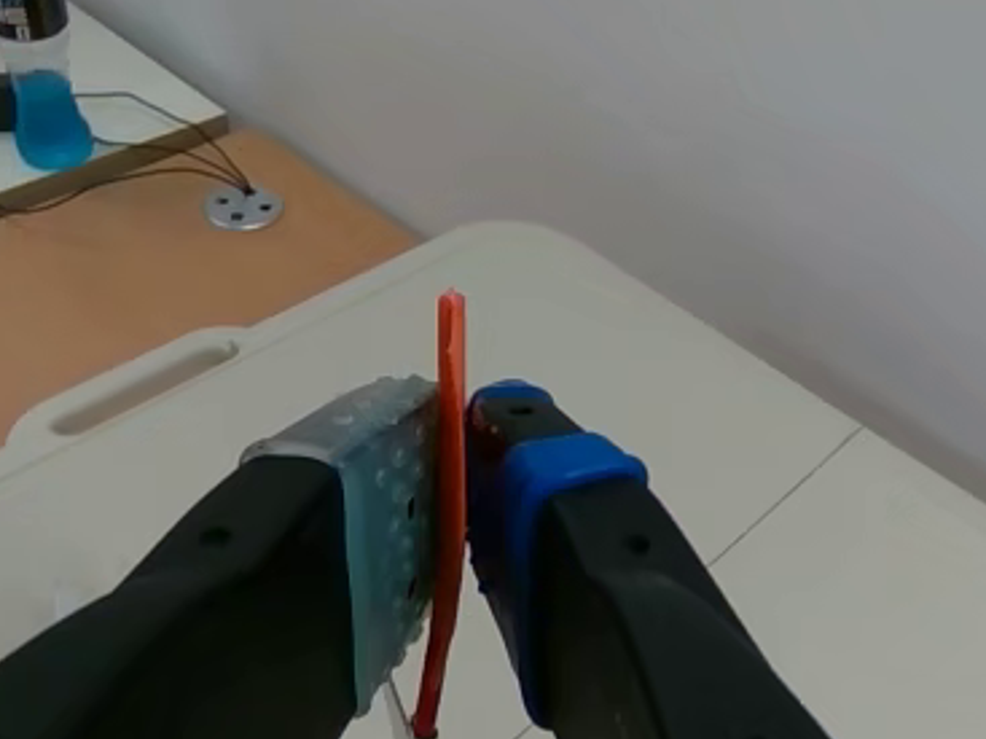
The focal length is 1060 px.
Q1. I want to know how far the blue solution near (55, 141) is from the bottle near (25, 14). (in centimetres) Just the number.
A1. 13.3

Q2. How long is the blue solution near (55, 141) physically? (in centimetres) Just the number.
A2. 9.0

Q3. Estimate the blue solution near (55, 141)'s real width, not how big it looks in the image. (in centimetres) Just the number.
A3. 6.0

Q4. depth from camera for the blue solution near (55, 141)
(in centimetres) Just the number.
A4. 99.7

